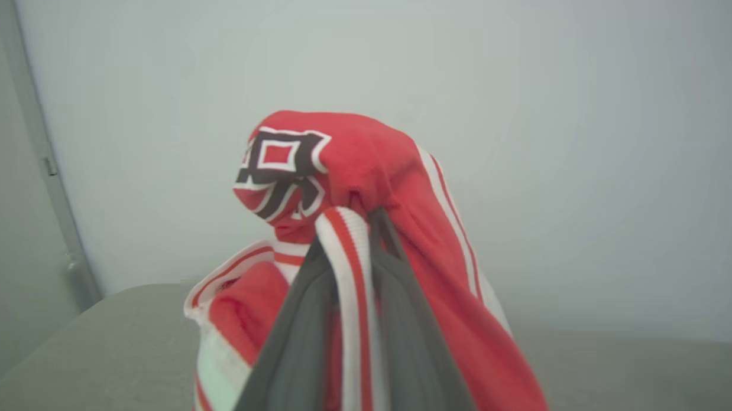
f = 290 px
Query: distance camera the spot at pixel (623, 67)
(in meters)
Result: 0.415
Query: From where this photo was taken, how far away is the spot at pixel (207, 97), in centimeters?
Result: 48.1
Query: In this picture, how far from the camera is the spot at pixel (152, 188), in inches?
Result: 21.8
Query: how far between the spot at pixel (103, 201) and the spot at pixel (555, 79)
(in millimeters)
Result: 865
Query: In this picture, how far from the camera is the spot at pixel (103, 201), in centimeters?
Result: 57.6
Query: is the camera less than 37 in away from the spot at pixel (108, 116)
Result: Yes
